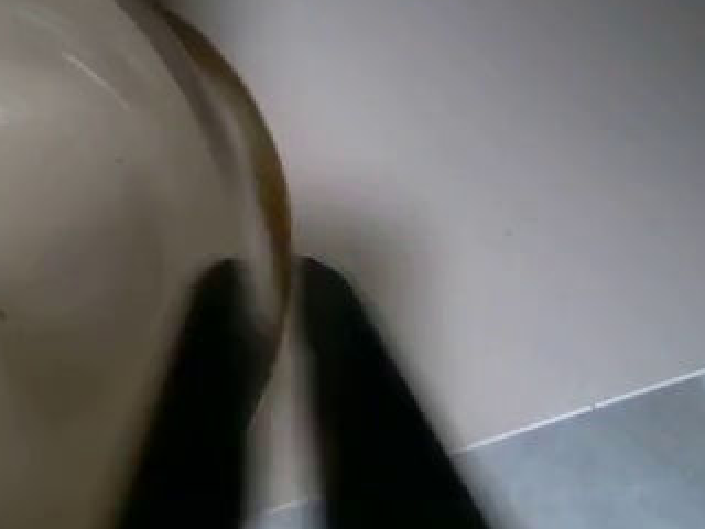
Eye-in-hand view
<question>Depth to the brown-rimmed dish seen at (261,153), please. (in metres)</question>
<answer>Depth: 0.176 m.</answer>
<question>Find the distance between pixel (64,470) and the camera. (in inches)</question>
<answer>Close to 6.3 in.</answer>
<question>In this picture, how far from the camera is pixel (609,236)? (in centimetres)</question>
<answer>It's 16.4 cm away.</answer>
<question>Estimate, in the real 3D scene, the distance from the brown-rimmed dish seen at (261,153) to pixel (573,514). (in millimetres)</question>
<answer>~483 mm</answer>
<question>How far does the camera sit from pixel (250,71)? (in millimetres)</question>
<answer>178 mm from the camera.</answer>
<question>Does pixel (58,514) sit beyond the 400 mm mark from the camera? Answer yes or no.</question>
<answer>no</answer>
